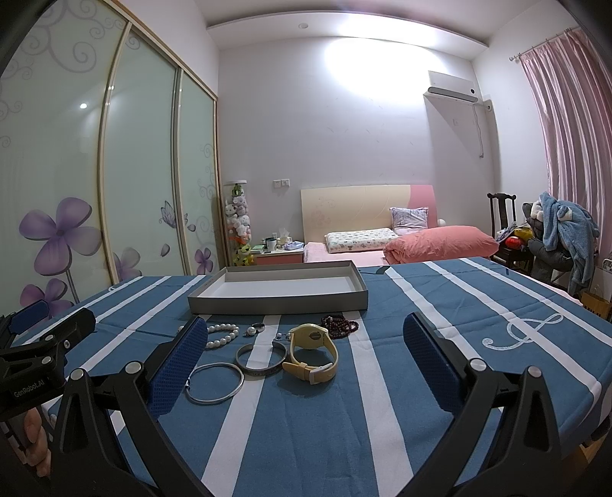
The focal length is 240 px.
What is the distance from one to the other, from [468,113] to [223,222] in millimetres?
3369

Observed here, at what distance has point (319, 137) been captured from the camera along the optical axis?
231.3 centimetres

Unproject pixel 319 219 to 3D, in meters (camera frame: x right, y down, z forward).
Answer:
(0.136, -0.295, 2.391)

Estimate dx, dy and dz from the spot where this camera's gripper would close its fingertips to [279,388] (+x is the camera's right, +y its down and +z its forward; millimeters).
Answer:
(-29, 112, 89)

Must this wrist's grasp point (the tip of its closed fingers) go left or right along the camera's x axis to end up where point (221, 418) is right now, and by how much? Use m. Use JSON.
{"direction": "left", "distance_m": 0.081}

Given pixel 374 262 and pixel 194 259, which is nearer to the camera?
pixel 374 262

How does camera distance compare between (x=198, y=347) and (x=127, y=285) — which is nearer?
(x=198, y=347)

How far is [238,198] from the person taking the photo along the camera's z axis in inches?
88.33

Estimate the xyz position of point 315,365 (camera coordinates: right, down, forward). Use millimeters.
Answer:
(12, 137, 253)

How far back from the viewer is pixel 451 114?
85.74 inches

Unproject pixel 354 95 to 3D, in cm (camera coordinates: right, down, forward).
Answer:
(54.7, -170.6, 220.7)

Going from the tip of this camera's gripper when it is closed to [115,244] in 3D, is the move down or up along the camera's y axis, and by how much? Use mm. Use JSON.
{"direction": "up", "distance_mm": 54}

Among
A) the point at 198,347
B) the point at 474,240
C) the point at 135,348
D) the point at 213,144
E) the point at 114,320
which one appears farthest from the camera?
the point at 213,144

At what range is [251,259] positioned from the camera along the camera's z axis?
7.548 feet

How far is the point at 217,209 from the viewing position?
236.0 centimetres

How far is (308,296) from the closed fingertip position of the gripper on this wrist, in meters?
0.25

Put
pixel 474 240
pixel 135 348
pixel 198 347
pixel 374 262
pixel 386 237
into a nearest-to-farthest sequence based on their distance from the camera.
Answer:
pixel 198 347 → pixel 135 348 → pixel 474 240 → pixel 374 262 → pixel 386 237

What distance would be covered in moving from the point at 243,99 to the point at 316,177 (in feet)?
4.19

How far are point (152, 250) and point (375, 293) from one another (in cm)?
140.6

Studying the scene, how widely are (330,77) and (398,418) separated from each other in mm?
2916

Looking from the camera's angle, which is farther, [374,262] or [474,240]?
[374,262]

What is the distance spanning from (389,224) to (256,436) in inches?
95.29

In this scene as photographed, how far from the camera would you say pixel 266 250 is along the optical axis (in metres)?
2.29

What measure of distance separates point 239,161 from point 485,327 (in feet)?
8.41

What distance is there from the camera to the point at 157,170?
133.2 cm

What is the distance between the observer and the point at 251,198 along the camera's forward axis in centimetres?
244.2

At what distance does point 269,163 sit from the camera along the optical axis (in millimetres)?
2375
